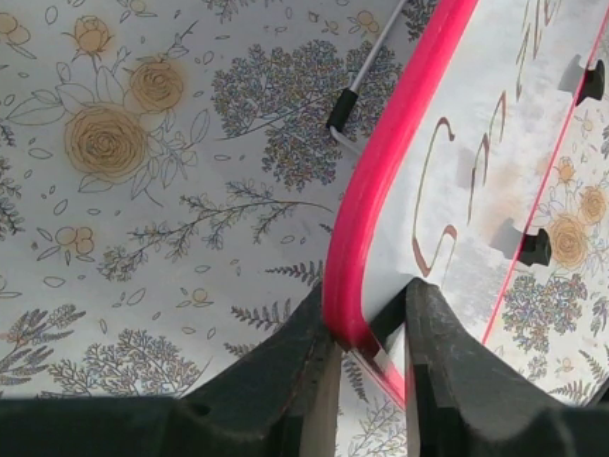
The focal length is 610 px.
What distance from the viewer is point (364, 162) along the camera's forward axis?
101 millimetres

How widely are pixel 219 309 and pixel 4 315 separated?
0.329 ft

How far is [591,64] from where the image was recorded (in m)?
0.46

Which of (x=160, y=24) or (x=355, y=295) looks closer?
(x=355, y=295)

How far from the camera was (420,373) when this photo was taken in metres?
0.09

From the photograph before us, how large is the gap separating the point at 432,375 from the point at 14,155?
0.28 m

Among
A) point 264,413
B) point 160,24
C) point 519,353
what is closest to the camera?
point 264,413

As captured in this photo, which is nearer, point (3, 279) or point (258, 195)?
point (3, 279)

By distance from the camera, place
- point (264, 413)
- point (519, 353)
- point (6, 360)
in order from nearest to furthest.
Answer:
point (264, 413) → point (6, 360) → point (519, 353)

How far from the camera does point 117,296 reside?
1.058 ft

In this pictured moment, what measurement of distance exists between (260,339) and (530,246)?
0.601ft

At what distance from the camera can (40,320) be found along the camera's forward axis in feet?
1.01

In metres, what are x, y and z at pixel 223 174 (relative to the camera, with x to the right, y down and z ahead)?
(-0.043, -0.030, 0.348)

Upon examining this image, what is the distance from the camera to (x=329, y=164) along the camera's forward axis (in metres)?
0.37

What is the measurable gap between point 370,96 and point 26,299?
0.22m

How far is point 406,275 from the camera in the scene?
13.4cm

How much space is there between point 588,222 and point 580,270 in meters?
0.04

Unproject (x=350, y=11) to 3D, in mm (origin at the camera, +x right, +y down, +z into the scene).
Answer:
(30, -139, 385)

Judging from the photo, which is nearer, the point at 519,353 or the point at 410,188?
the point at 410,188

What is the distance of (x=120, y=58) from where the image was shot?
1.089ft

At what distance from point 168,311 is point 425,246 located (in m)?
0.22

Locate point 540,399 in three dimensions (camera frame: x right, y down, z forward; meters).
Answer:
(0.030, 0.022, 0.074)

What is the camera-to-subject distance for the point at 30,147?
1.029 ft
